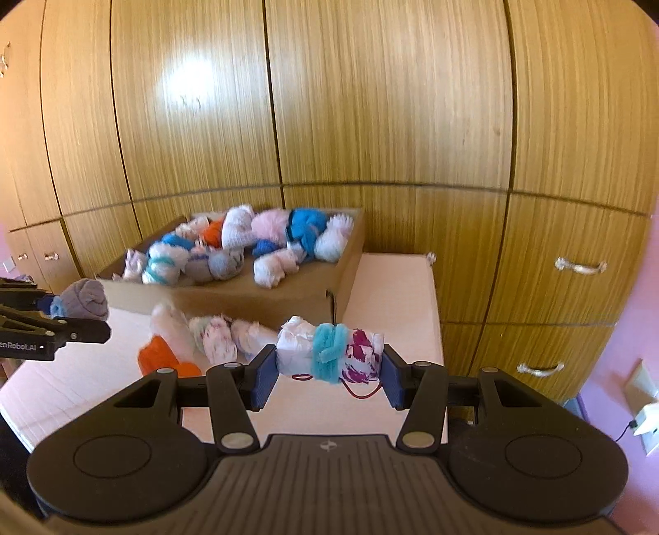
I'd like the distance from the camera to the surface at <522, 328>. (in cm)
44.8
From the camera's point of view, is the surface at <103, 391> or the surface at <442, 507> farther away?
surface at <103, 391>
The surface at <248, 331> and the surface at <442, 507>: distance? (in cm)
20.3
